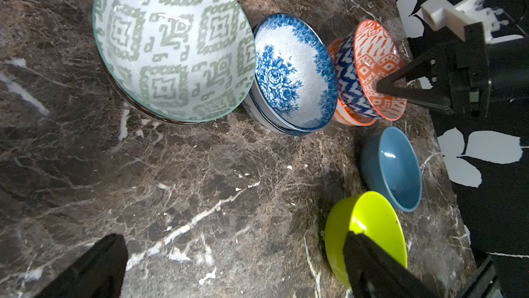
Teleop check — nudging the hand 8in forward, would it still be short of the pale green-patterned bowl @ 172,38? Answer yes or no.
No.

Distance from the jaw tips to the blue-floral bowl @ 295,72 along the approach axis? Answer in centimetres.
20.6cm.

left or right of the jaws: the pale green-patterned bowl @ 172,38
Left.

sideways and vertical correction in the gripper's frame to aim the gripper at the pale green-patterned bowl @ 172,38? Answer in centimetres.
Left: 5.5cm and up: 5.4cm.

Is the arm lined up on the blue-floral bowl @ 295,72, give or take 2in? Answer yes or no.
No.

